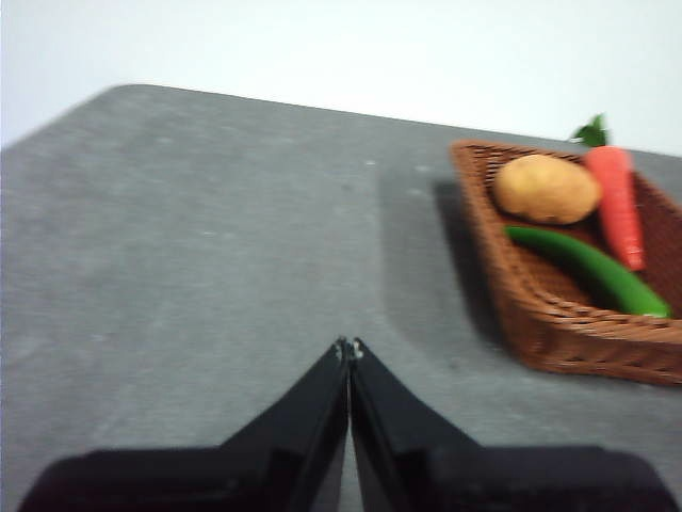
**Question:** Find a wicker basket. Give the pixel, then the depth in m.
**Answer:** <523, 310>, 0.27 m

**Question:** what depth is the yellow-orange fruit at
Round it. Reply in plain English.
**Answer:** Depth: 0.44 m.

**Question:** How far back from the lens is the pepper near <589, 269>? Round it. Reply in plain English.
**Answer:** The camera is 0.36 m from the pepper near <589, 269>.

